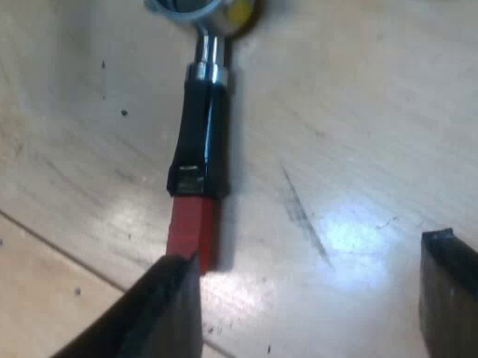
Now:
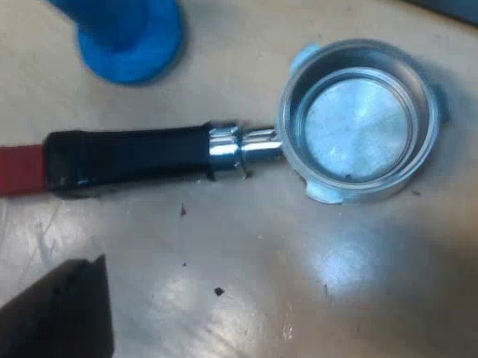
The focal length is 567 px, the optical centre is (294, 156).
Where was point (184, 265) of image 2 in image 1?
[102, 101]
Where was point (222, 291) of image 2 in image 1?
[126, 112]
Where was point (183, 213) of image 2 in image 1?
[102, 68]
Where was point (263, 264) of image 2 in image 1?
[149, 97]
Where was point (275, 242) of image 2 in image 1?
[157, 82]
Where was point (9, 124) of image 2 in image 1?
[1, 20]
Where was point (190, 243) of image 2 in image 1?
[106, 87]
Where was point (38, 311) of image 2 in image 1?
on the gripper
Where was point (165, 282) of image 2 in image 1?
[91, 112]
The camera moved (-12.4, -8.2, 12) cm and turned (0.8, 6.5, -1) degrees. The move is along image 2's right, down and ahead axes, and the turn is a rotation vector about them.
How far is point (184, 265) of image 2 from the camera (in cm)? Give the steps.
Same point in image 1: (102, 101)
Lens distortion: small
Corrected for the turn = (102, 101) rotated by (-0.8, -6.5, 1) degrees = (28, 103)
Disparity in y = 103 − 265 = -162 px
Pixels from centre = 103 − 156 = -53 px
Depth = (focal length × move down − pixels from centre × move ahead) / disparity = (567 × (-8.2) − (-53) × 12) / (-162) = (-4649.4 − (-636)) / (-162) = -4013.4 / (-162) = 24.8 cm
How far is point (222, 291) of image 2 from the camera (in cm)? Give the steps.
Same point in image 1: (126, 112)
Lens distortion: small
Corrected for the turn = (126, 112) rotated by (-0.8, -6.5, 1) degrees = (54, 115)
Disparity in y = 115 − 291 = -176 px
Pixels from centre = 115 − 156 = -41 px
Depth = (focal length × move down − pixels from centre × move ahead) / disparity = (567 × (-8.2) − (-41) × 12) / (-176) = (-4649.4 − (-492)) / (-176) = -4157.4 / (-176) = 23.6 cm
